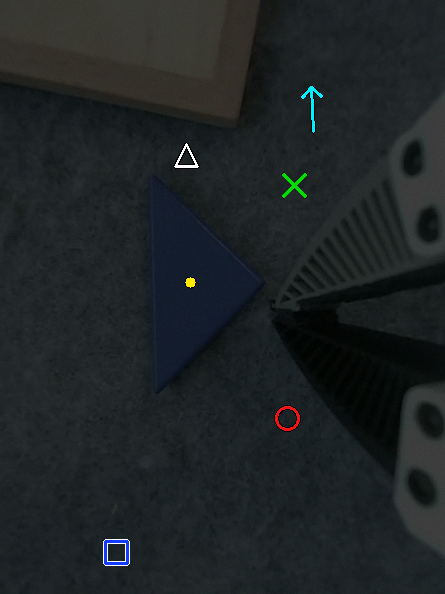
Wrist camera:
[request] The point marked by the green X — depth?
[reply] 124 mm
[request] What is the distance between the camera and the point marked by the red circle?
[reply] 128 mm
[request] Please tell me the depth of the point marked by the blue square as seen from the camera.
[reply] 132 mm
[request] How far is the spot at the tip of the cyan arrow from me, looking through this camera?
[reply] 123 mm
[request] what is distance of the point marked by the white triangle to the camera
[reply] 125 mm
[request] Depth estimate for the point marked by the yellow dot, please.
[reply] 114 mm
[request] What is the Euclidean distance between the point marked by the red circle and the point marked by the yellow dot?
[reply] 52 mm
